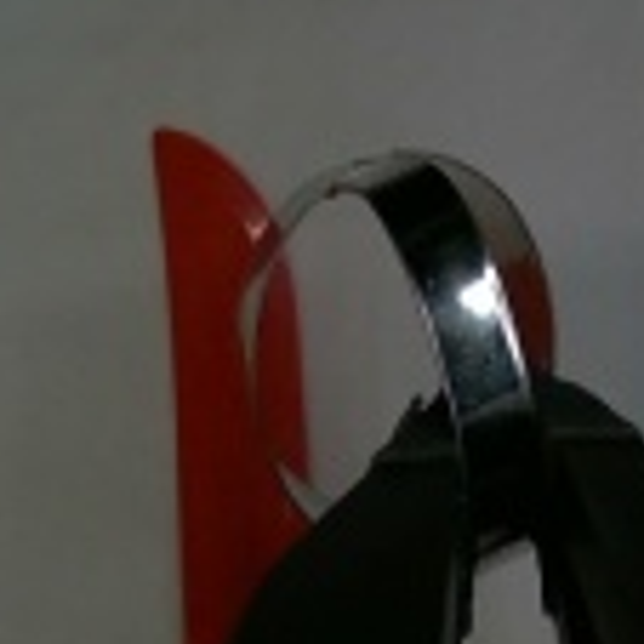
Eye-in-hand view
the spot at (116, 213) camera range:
29.3 cm
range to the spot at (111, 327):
28.6 cm
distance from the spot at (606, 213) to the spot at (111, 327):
15.6 cm
